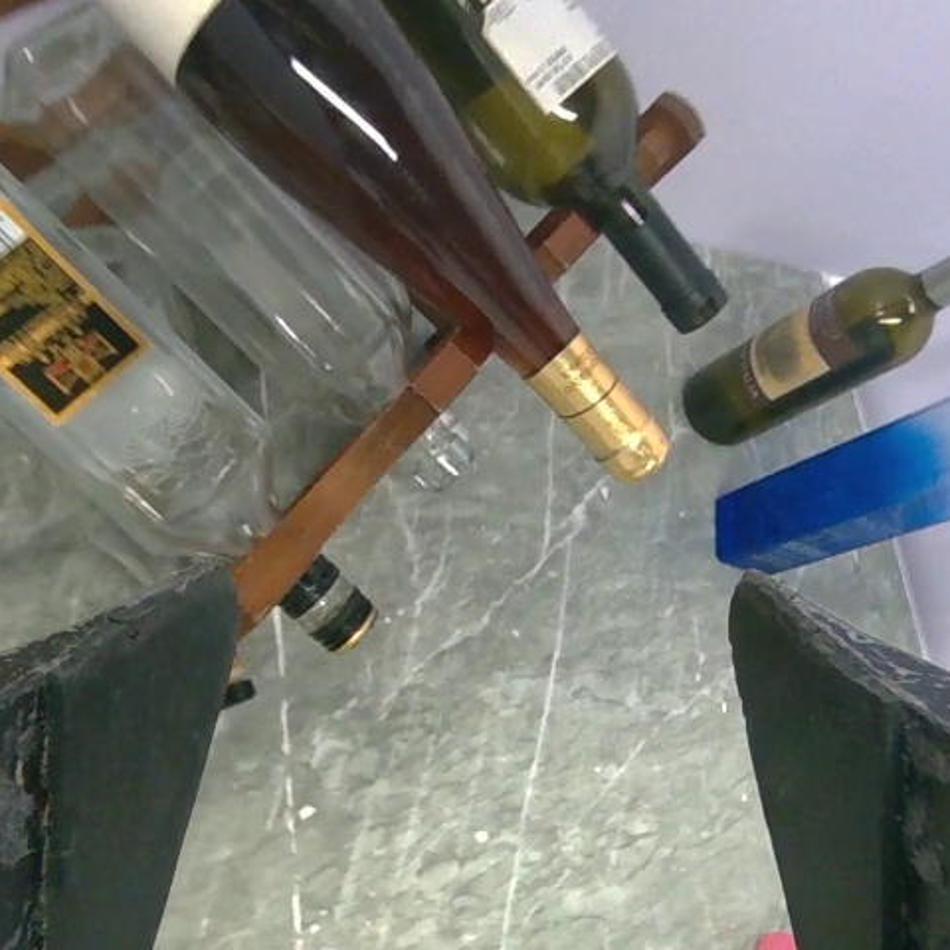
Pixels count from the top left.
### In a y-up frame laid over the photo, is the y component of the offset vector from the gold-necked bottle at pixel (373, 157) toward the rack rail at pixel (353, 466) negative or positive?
negative

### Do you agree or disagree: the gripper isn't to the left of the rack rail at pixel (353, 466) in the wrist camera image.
agree

